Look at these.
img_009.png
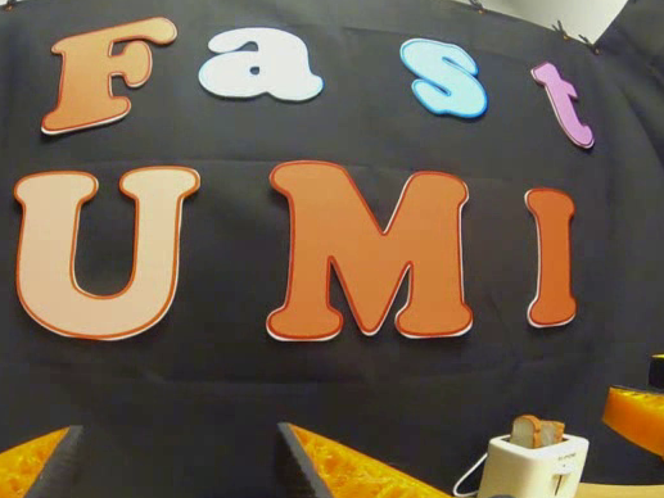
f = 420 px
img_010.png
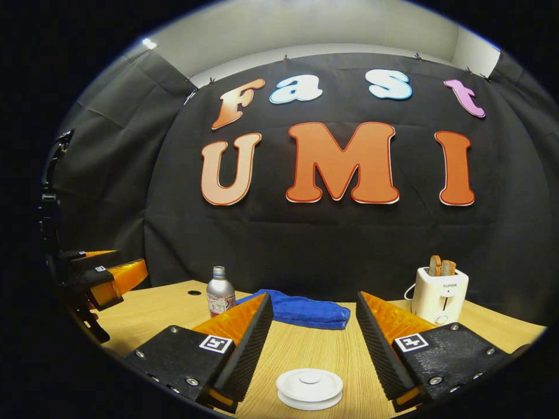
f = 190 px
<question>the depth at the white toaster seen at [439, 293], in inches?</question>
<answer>Measured from the camera, the white toaster seen at [439, 293] is 9.4 in away.</answer>
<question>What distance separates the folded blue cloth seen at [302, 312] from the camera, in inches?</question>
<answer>The folded blue cloth seen at [302, 312] is at a depth of 17.6 in.</answer>
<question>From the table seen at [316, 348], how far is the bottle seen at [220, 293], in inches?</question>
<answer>The real-world distance between the table seen at [316, 348] and the bottle seen at [220, 293] is approximately 9.8 in.</answer>
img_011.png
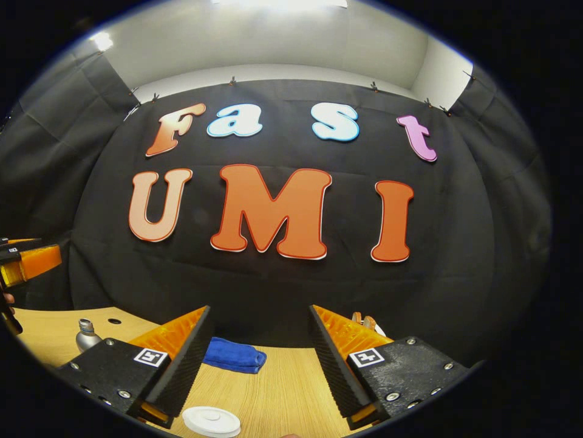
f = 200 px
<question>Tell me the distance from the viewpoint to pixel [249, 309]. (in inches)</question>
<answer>The camera is separated from pixel [249, 309] by 20.5 in.</answer>
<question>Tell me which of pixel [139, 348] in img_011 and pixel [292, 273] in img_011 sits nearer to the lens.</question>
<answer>The nearer to the camera, of pixel [139, 348] in img_011 and pixel [292, 273] in img_011, is pixel [139, 348] in img_011.</answer>
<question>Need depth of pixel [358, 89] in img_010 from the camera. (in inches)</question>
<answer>Pixel [358, 89] in img_010 has a depth from the camera of 20.5 in.</answer>
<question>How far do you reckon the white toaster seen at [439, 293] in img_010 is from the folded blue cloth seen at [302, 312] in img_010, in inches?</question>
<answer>As the crow flies, the white toaster seen at [439, 293] in img_010 to the folded blue cloth seen at [302, 312] in img_010 is 14.5 in.</answer>
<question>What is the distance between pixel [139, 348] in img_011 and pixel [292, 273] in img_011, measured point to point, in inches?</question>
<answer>A straight line from pixel [139, 348] in img_011 to pixel [292, 273] in img_011 would be 19.8 in long.</answer>
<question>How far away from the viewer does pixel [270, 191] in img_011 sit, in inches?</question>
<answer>Seen from the camera, pixel [270, 191] in img_011 lies at a depth of 22.4 in.</answer>
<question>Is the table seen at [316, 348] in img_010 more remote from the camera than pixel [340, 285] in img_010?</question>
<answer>no</answer>
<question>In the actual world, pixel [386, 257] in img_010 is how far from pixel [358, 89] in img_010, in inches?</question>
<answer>distance from pixel [386, 257] in img_010 to pixel [358, 89] in img_010 is roughly 27.7 in</answer>
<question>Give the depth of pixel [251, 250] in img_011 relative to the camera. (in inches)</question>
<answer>The scene depth at pixel [251, 250] in img_011 is 21.2 in.</answer>
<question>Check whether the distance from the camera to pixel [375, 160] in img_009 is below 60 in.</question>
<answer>yes</answer>
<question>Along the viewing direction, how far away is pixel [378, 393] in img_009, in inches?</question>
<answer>The scene depth at pixel [378, 393] in img_009 is 25.2 in.</answer>
